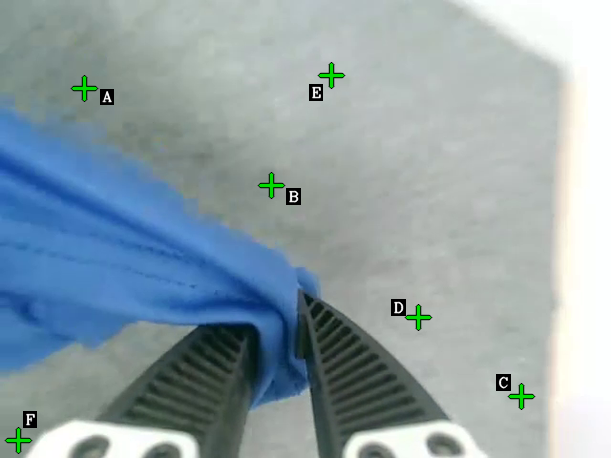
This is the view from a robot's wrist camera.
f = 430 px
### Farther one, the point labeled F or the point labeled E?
the point labeled E

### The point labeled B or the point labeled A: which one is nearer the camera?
the point labeled A

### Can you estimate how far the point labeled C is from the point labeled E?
39.1 cm

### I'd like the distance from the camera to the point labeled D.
42.0 cm

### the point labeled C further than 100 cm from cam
no

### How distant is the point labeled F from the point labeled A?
24.3 cm

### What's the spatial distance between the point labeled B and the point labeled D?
19.2 cm

